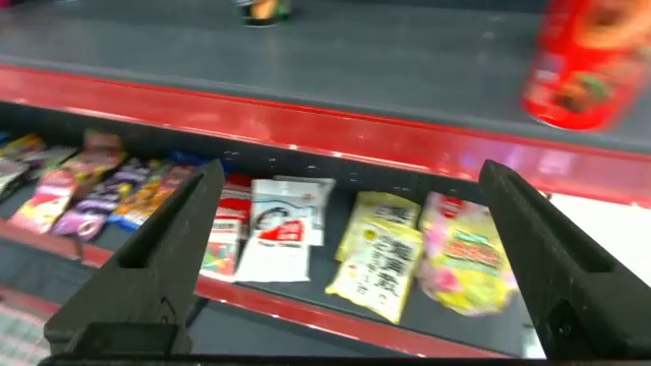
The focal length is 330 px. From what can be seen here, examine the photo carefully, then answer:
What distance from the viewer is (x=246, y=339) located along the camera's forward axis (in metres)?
0.930

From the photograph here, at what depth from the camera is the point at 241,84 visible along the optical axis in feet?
0.985

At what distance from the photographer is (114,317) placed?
65mm

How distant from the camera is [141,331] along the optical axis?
2.47 inches

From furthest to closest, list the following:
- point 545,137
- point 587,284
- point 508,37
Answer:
point 508,37 > point 545,137 > point 587,284

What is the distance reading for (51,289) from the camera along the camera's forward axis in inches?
41.02

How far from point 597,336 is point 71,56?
481 millimetres

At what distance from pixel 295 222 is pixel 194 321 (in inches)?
20.61

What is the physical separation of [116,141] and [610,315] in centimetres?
105.5

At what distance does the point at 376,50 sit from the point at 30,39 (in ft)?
1.428

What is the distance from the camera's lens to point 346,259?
627 mm

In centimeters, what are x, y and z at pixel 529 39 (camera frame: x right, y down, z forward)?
(23.5, -16.8, 37.9)

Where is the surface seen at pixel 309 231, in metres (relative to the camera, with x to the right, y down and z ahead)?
(-0.030, 0.092, 0.658)

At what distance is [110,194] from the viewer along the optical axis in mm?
780

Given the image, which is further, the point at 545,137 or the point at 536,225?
the point at 545,137

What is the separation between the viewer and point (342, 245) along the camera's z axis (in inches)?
26.56

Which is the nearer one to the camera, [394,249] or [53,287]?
[394,249]

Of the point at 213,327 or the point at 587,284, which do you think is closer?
the point at 587,284

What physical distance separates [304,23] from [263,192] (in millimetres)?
372

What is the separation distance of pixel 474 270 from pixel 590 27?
404mm

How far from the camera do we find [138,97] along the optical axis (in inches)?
12.75

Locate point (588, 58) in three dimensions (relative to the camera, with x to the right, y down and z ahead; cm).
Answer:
(17.2, -8.3, 21.6)

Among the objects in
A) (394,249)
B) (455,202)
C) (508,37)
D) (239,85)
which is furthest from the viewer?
(394,249)
